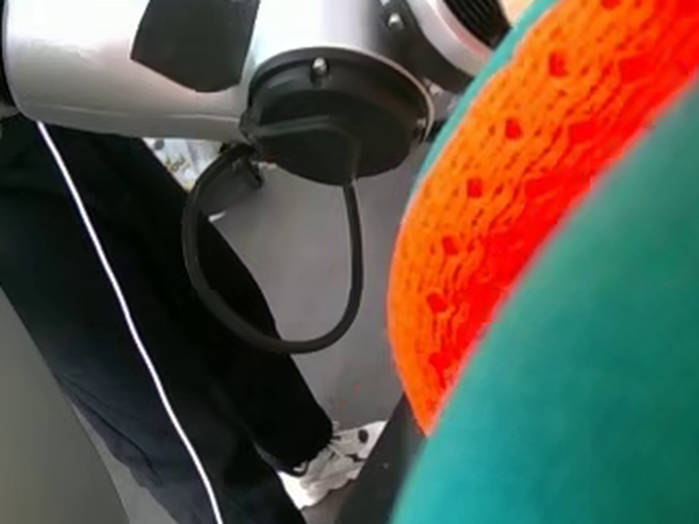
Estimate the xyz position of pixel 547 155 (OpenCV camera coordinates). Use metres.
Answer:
(0.015, -0.008, 0.059)

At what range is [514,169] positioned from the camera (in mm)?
60

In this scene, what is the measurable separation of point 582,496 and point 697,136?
23mm

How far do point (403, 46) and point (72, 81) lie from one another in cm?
12.1

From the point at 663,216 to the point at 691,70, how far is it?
0.51 inches

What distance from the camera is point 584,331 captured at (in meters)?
0.050

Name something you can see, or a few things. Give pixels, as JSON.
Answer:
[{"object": "person", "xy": [109, 298]}]

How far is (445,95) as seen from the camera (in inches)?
11.26

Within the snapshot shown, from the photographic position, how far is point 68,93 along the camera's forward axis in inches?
11.96

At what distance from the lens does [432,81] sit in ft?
0.904

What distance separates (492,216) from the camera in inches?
2.43

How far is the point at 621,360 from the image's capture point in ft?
0.161

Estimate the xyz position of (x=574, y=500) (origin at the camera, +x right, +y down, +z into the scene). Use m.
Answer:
(0.014, 0.015, 0.050)

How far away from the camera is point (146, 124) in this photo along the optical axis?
31.3 cm
